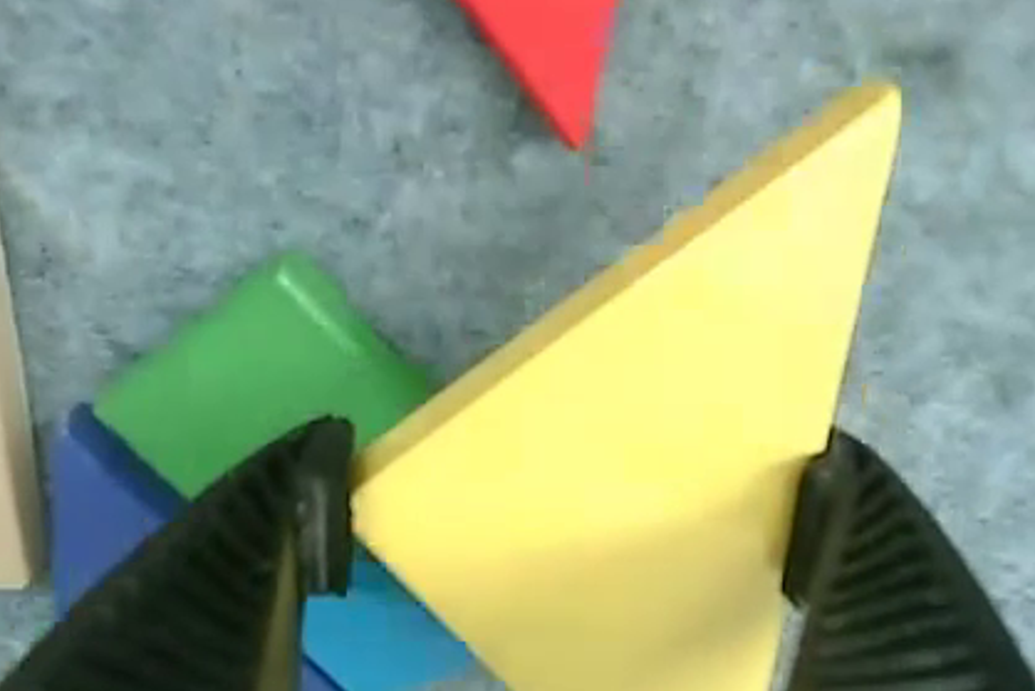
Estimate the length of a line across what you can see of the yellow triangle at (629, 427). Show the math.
Actual size ≈ 3.9 cm
Opposite edges: (450, 386), (798, 467)
Size in the image = √((798 − 450)² + (467 − 386)²) = 357 px
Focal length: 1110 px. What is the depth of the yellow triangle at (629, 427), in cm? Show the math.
Depth = focal length × actual size / size in the image = 1110 × 3.9 / 357 = 12.1 cm
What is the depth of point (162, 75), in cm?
13.3
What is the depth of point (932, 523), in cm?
10.6
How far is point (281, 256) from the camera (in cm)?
13.7
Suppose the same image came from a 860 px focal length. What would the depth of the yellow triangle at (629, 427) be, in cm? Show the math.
Depth = focal length × actual size / size in the image = 860 × 3.9 / 357 = 9.4 cm
